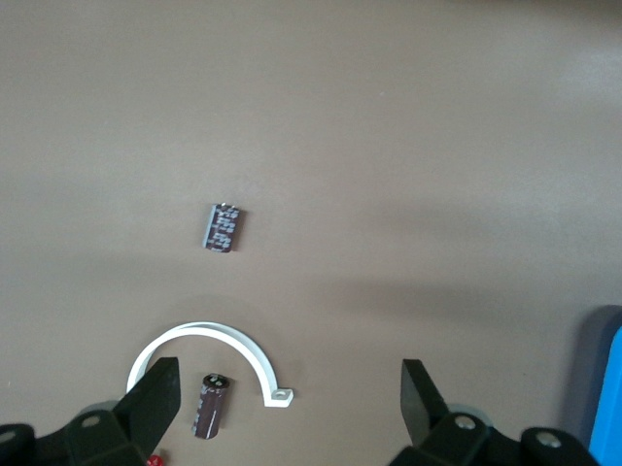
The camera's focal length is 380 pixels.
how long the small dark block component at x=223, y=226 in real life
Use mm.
50 millimetres

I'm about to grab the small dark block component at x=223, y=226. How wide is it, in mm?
28 millimetres

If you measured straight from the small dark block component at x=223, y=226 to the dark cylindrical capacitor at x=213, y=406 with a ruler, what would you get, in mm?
193 millimetres

